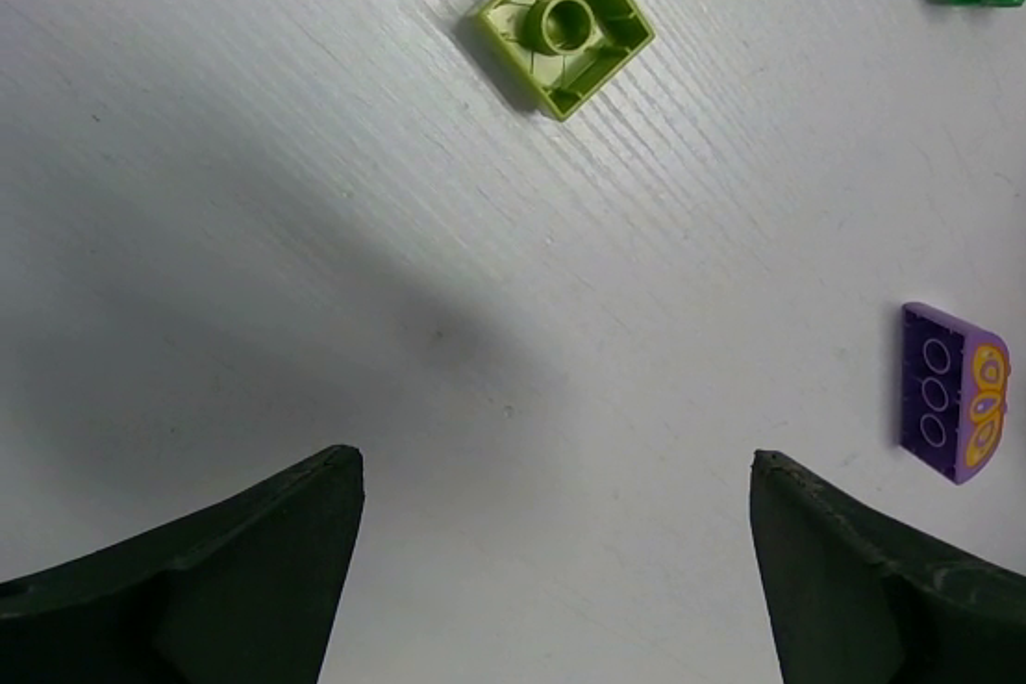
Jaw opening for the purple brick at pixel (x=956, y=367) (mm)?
roughly 35 mm
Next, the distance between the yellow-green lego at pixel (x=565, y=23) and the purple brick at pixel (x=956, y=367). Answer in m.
I get 0.172 m.
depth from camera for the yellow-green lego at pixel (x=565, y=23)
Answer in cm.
The depth is 18.1 cm.
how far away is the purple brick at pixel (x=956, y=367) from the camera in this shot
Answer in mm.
249 mm from the camera.
